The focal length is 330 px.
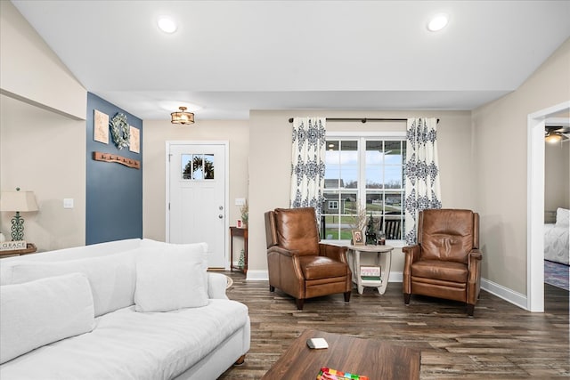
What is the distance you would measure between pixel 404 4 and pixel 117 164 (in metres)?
3.99

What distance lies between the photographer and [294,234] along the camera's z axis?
4141 millimetres

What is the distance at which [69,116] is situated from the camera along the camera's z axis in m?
3.69

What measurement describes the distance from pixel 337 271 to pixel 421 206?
1671 millimetres

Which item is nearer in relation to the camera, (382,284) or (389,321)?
(389,321)

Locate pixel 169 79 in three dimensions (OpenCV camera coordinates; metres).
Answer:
(-1.29, -1.23, 3.70)

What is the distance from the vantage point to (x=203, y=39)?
3.29 m

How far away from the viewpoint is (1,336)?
4.82 feet

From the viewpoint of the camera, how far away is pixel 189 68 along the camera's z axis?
3.58 meters

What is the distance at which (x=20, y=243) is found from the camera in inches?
138

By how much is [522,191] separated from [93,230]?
5.00m

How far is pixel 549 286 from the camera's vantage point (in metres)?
4.49

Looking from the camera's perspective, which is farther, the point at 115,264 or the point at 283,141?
the point at 283,141

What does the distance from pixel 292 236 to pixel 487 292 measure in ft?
8.50

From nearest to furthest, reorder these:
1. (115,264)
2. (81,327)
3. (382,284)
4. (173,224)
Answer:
1. (81,327)
2. (115,264)
3. (382,284)
4. (173,224)

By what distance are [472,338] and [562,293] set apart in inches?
91.2

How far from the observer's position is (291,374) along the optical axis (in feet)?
4.98

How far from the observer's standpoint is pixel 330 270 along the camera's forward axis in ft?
12.1

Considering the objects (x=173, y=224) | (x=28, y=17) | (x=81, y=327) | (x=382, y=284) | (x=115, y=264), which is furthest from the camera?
(x=173, y=224)

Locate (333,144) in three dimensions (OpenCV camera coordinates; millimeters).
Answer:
(698, -653, 4766)

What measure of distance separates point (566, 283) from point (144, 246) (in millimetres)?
5447

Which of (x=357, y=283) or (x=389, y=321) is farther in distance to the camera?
(x=357, y=283)

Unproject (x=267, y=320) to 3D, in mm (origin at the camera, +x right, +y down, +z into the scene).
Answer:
(-168, 1265, 3205)
